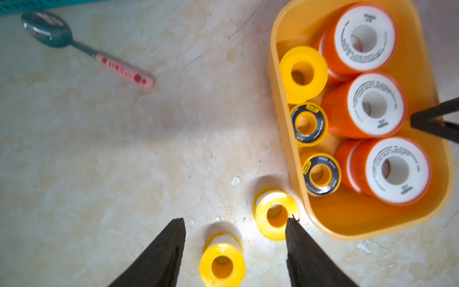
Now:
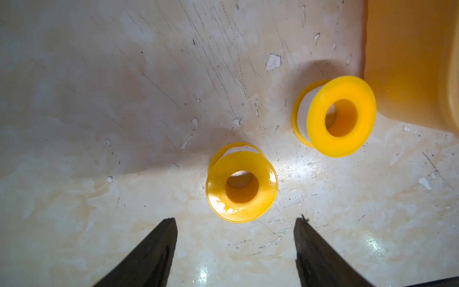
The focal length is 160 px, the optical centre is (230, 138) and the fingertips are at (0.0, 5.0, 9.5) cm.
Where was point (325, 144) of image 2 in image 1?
[269, 233]
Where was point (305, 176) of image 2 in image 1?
[270, 251]
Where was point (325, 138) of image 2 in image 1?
[269, 229]
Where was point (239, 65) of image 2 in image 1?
[215, 185]
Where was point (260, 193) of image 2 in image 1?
[235, 271]
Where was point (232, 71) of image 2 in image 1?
[212, 189]
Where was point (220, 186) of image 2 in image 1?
[208, 268]
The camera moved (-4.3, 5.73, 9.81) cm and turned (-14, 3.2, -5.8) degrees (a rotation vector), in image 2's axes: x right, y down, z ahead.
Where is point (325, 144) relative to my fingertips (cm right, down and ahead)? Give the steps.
Match in image 1: (269, 233)
Lens distortion: small
With the camera's turn undone = (269, 233) rotated by (14, -3.2, 5.8) degrees = (249, 188)
Parallax in x = 249 - 325 = -76 px
Pixels from centre = 249 - 230 = 19 px
Depth = (focal length * move right - pixels from centre * move ahead) / parallax = (160 * (-4.3) - 19 * 9.81) / (-76) = (-688 - 186.39) / (-76) = -874.39 / (-76) = 11.5 cm
Right of the camera = (x - centre x) * depth / focal length = (325 - 230) * 11.5 / 160 = 6.8 cm
Down from the camera = (y - centre y) * depth / focal length = (144 - 138) * 11.5 / 160 = 0.4 cm
From the fingertips = (right, down, depth) - fingertips = (6.8, 0.4, 11.5) - (0.0, 5.0, 9.5) = (6.8, -4.6, 2.0) cm
Between the fingers? no
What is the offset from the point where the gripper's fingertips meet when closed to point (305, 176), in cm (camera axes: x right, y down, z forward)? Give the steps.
Match in image 1: (270, 251)
Lens distortion: small
With the camera's turn undone = (270, 251) rotated by (14, -3.2, 5.8) degrees = (248, 202)
Parallax in x = 248 - 305 = -57 px
Pixels from centre = 248 - 230 = 18 px
Depth = (focal length * move right - pixels from centre * move ahead) / parallax = (160 * (-4.3) - 18 * 9.81) / (-57) = (-688 - 176.58) / (-57) = -864.58 / (-57) = 15.2 cm
Right of the camera ≈ 7.2 cm
Down from the camera ≈ 3.4 cm
From the fingertips = (right, down, depth) - fingertips = (7.2, 3.4, 15.2) - (0.0, 5.0, 9.5) = (7.2, -1.6, 5.7) cm
Between the fingers? no
